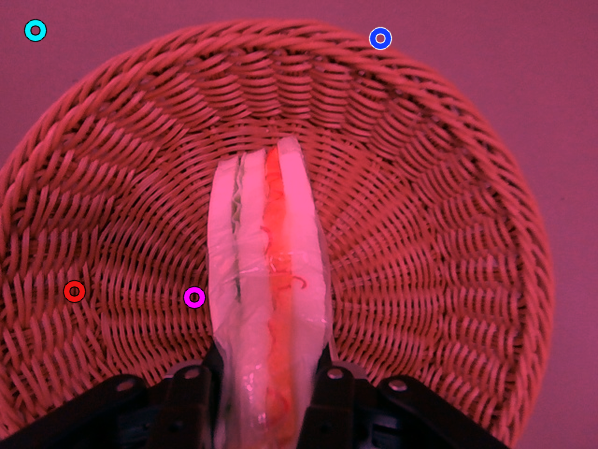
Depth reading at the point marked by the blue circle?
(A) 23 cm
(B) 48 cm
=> A
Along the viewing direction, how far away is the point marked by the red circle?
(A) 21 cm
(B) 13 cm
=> A
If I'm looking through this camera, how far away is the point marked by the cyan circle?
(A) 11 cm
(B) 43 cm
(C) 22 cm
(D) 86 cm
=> C
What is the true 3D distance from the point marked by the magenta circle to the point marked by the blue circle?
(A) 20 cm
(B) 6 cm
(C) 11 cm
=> A
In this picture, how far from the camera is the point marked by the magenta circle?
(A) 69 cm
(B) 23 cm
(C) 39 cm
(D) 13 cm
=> B
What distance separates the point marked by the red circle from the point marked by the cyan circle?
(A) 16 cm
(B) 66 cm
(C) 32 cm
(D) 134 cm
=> A
